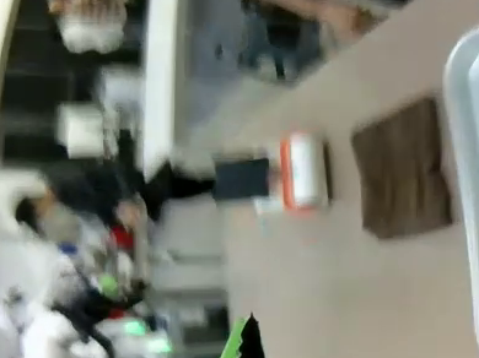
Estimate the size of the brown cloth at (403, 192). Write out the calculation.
True span: about 15.4 cm
Edges: (392, 115), (409, 235)
Span in the image = sqrt((409 - 392)^2 + (235 - 115)^2) = 121 px
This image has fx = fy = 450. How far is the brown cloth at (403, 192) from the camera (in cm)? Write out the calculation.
Distance = focal length * true span / span in the image = 450 * 15.4 / 121 = 57.3 cm
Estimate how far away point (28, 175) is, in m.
4.87
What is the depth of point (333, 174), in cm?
68.7
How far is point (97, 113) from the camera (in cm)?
467.5
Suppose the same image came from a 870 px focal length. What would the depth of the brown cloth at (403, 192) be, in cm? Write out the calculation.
Distance = focal length * true span / span in the image = 870 * 15.4 / 121 = 110.7 cm
